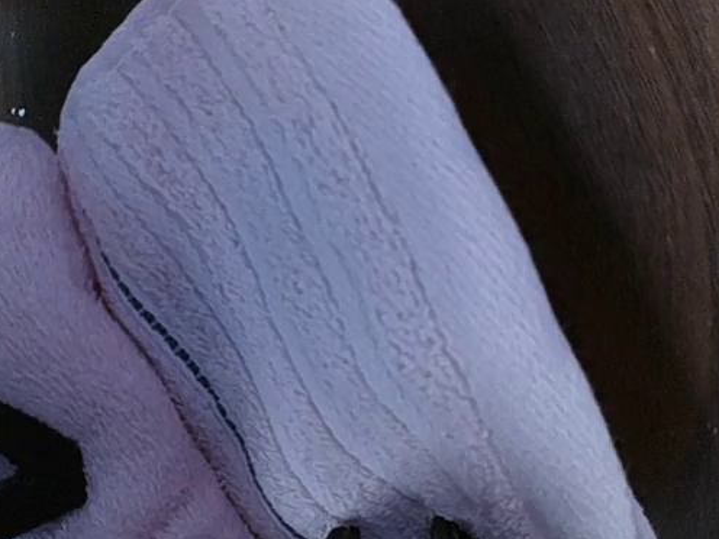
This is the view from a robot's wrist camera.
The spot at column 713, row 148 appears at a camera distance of 0.063 meters.
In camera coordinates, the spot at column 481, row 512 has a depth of 0.074 meters.
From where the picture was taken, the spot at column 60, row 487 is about 0.080 meters away.
